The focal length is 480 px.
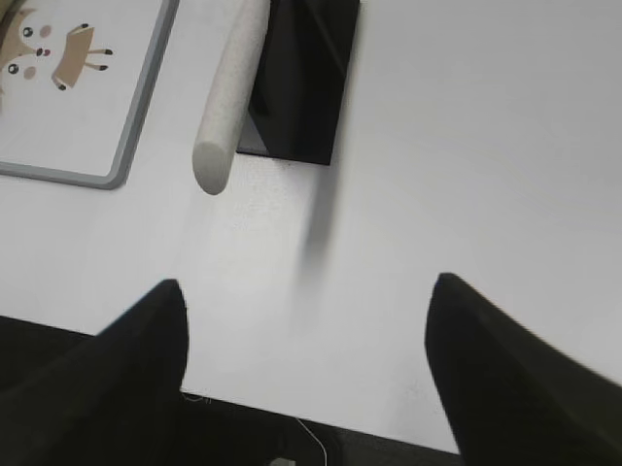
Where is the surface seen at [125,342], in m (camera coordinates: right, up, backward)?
(-0.033, -0.022, -0.085)

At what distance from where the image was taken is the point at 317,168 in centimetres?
37.9

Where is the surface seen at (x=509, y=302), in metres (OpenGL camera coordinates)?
(0.139, -0.062, -0.338)

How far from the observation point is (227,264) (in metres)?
0.366

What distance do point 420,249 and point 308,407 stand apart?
0.452 feet

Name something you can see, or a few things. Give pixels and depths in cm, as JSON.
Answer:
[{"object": "cutting board", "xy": [126, 155], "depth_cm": 39.3}, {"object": "knife", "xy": [231, 96], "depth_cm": 23.6}]

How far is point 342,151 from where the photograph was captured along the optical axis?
380 millimetres

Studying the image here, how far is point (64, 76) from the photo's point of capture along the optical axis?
417 millimetres

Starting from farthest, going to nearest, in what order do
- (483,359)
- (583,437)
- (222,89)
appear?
(222,89) → (483,359) → (583,437)

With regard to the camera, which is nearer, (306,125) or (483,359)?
(483,359)

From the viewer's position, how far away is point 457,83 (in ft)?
1.265

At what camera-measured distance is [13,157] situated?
15.83 inches

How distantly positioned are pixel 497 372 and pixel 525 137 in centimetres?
32.5

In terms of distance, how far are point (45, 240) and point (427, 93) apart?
0.329 meters

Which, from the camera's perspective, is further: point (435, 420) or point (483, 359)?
point (435, 420)

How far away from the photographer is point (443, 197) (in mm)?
362

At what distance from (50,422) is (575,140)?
38.9 centimetres

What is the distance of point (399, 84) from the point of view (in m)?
0.391
